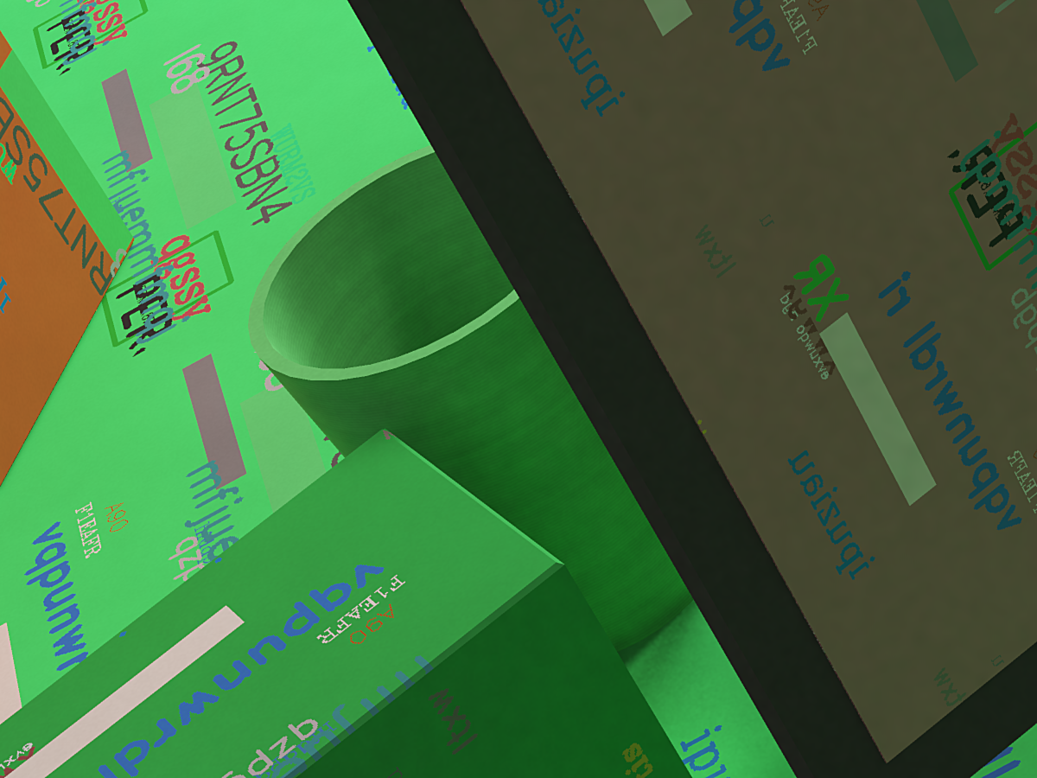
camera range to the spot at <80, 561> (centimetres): 80.4
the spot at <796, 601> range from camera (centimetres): 46.6
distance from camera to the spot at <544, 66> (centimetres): 42.4
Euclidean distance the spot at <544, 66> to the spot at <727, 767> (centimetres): 25.9
